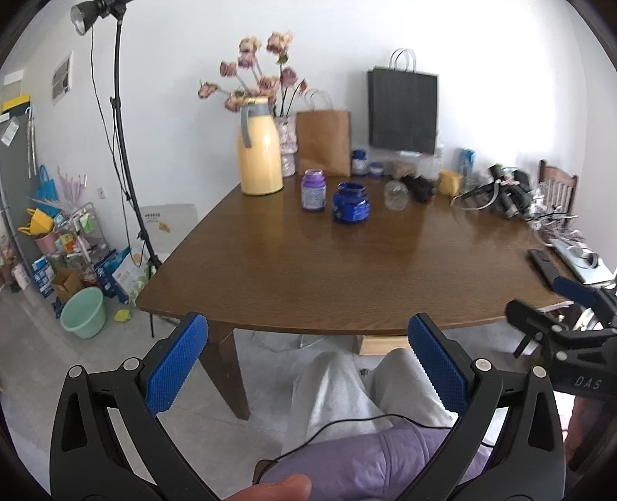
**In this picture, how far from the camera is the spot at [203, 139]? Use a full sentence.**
From the lens, the spot at [203, 139] is about 37.3 inches away.

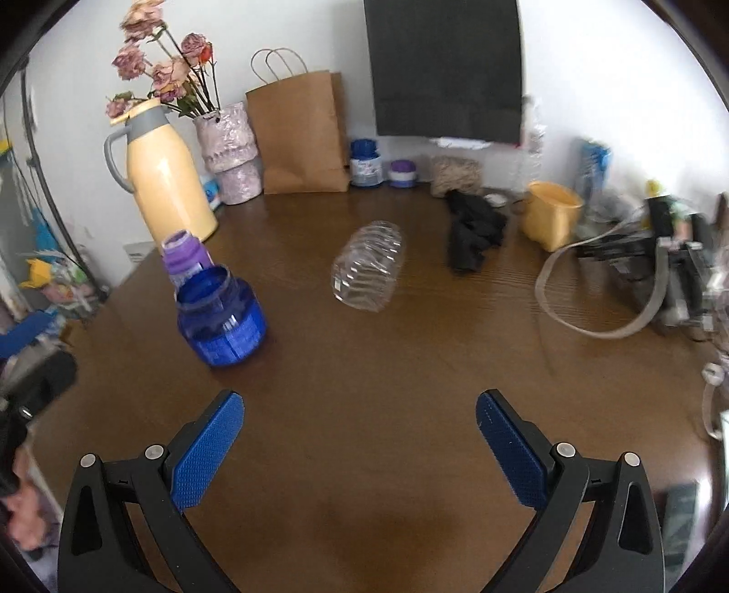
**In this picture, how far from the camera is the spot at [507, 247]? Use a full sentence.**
From the lens, the spot at [507, 247] is about 14.5 inches away.

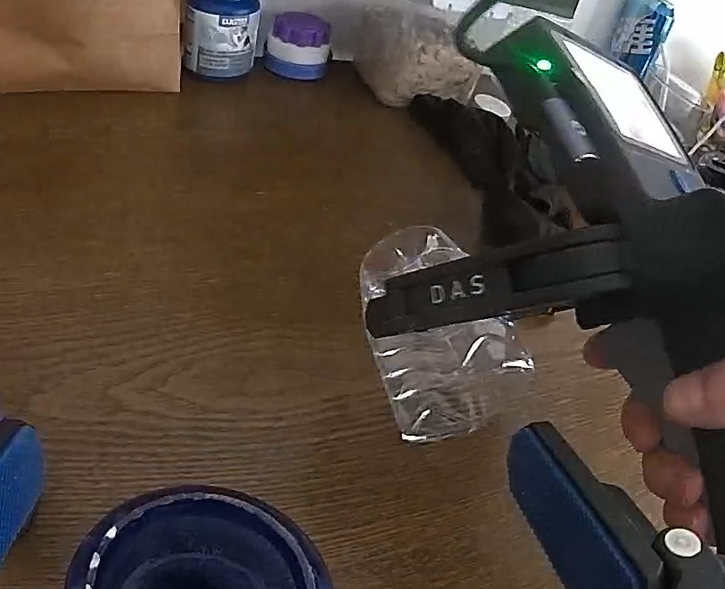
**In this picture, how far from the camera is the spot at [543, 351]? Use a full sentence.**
From the lens, the spot at [543, 351] is about 13.1 inches away.

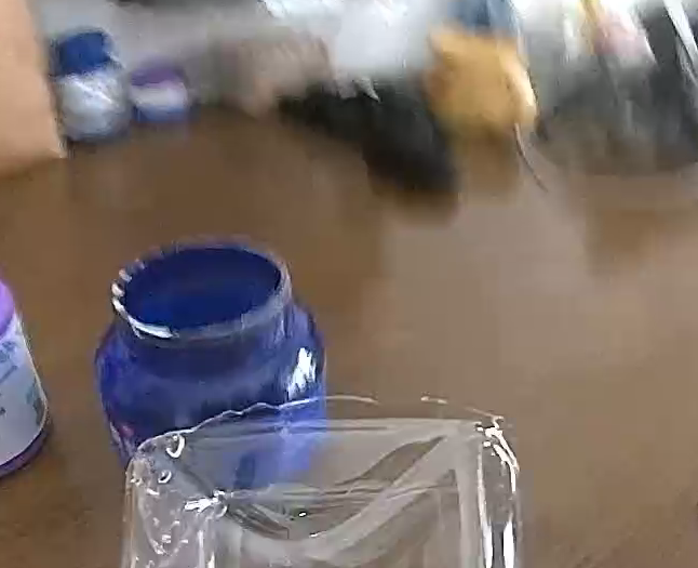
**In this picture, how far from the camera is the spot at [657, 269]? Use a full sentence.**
From the lens, the spot at [657, 269] is about 19.7 inches away.

